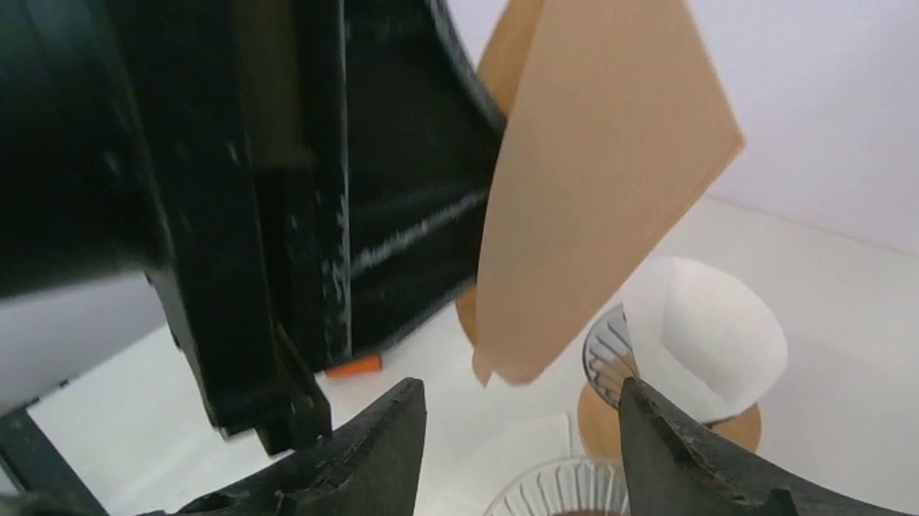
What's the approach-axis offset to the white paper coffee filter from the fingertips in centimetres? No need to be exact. I'd say 14 centimeters.
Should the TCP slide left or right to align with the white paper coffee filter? Easy: right.
